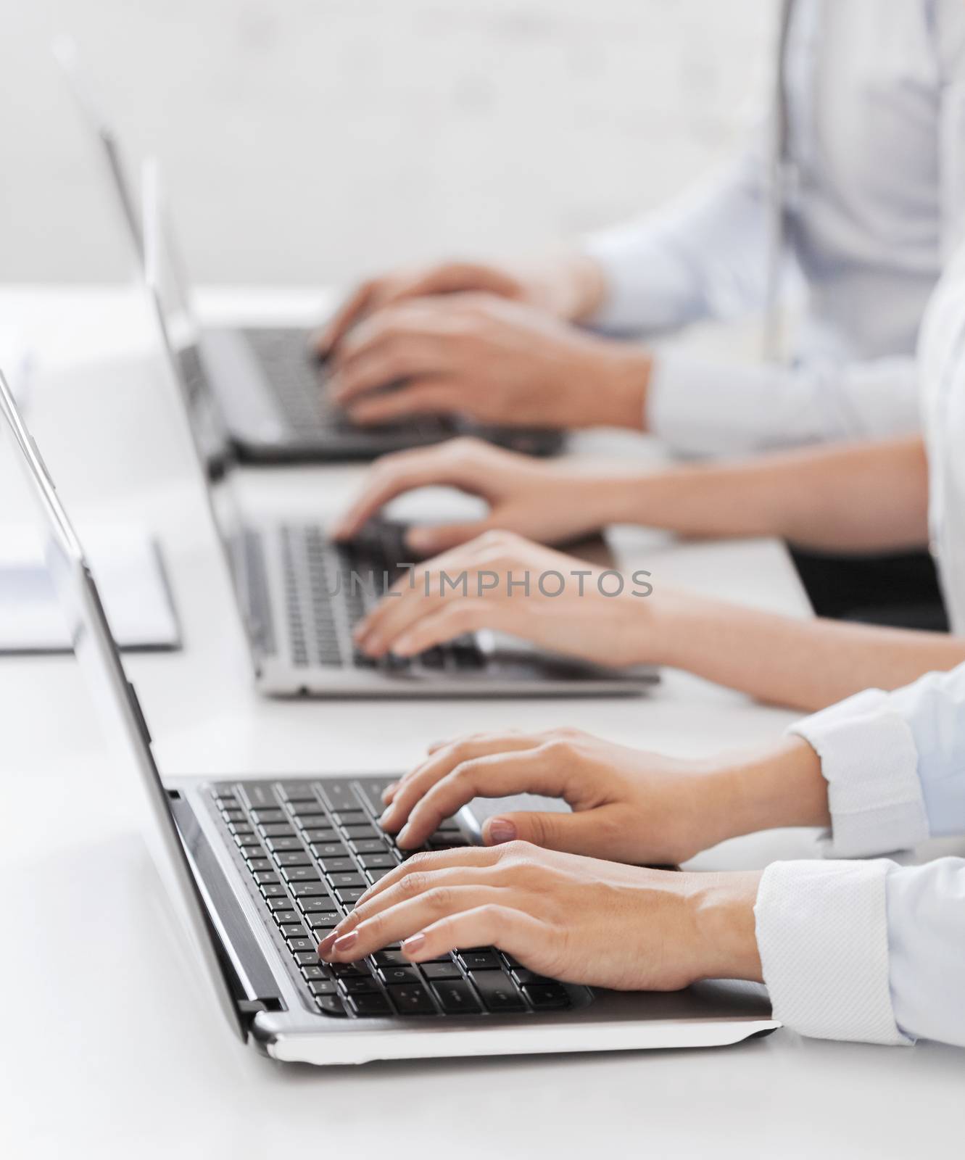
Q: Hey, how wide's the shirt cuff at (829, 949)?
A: Maybe 2.8 inches.
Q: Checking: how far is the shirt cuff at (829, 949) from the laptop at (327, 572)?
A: Roughly 17.6 inches.
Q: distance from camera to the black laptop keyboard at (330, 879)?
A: Around 39.8 inches.
